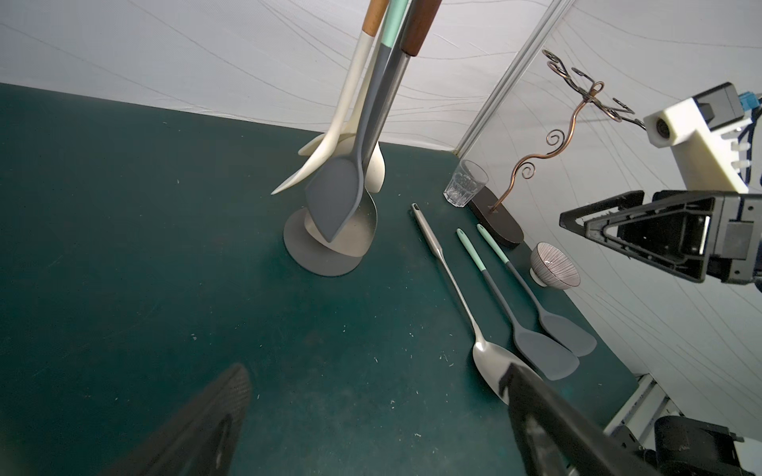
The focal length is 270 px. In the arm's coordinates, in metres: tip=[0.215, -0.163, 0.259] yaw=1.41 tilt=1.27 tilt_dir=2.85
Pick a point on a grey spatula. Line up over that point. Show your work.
Grey spatula: pixel (336, 197)
Going straight down, the gripper lands at: (276, 462)
Offset right in the picture ≈ -0.006 m, after correcting for the viewing angle (in raw pixels, the point is right of the landing spot)
Offset up in the picture ≈ 0.221 m
Picture right, in the arm's axes = (cos(yaw), sin(yaw)) = (cos(1.41), sin(1.41)) = (0.160, 0.987)
Picture up, in the arm's axes = (-sin(yaw), cos(yaw)) = (-0.987, 0.160)
Move = offset right * picture right + offset up * picture up = -0.006 * (0.160, 0.987) + 0.221 * (-0.987, 0.160) = (-0.219, 0.029) m
Goal = tip + move = (0.215, -0.163) + (-0.219, 0.029) = (-0.004, -0.134) m
Length of the move = sqrt((-0.219)^2 + 0.029^2) = 0.221 m
Lined up before moving (within 0.02 m)? 0.221 >= 0.02, so no
